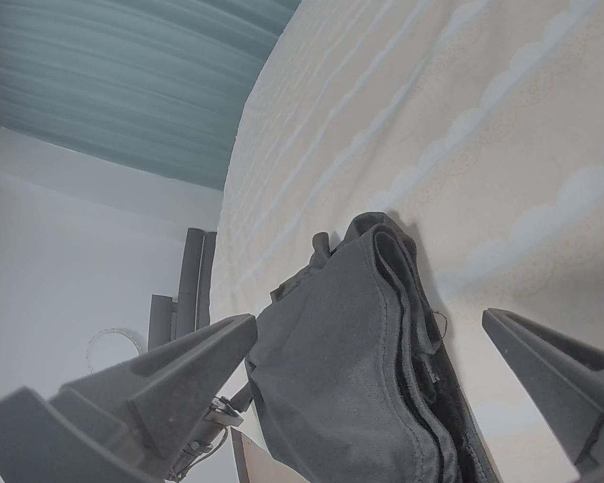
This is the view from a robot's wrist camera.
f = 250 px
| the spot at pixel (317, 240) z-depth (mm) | 232 |
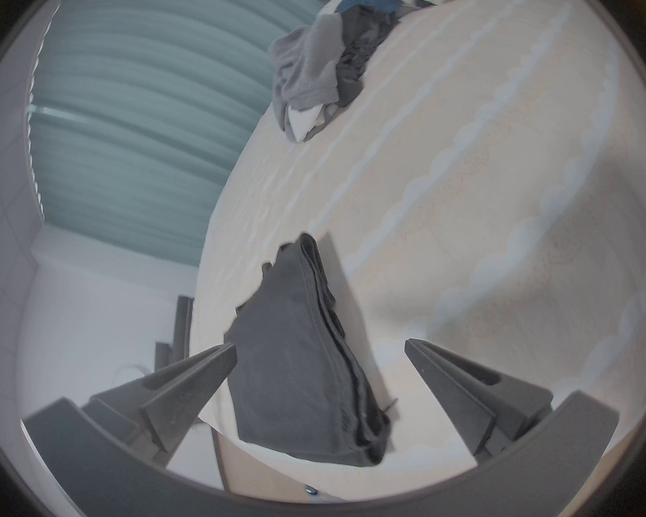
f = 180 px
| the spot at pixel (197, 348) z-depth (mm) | 672 |
